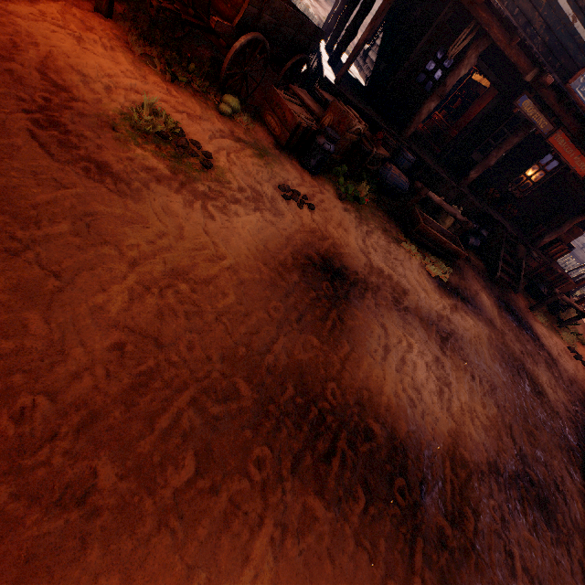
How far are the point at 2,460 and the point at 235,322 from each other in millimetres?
1606

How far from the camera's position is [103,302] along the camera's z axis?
6.88 feet

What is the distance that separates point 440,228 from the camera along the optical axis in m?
6.83

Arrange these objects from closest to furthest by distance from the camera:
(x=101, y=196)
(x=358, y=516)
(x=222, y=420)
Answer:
(x=222, y=420), (x=358, y=516), (x=101, y=196)

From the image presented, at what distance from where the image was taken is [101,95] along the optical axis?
11.4ft

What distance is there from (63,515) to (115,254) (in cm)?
171

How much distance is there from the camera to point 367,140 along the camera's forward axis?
610cm

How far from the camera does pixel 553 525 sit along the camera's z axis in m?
3.50

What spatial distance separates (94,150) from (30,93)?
81 cm

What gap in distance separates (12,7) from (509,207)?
13.1 metres

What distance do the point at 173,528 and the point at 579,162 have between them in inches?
453

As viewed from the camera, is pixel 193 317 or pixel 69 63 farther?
pixel 69 63

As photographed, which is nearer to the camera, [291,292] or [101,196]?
[101,196]

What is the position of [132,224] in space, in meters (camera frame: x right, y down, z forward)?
(-1.44, -0.62, 2.65)

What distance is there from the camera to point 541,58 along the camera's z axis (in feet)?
20.1

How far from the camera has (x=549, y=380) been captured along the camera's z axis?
6355 mm

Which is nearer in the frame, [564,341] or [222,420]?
[222,420]

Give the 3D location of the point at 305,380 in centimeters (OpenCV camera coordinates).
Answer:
(12, 81, 269)

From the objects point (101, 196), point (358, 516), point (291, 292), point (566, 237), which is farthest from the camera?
point (566, 237)

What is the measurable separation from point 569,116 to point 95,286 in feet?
33.9

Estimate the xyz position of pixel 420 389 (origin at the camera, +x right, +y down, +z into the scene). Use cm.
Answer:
(156, 119, 358)

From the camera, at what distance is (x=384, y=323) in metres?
4.01

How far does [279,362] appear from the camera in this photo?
2.64 m
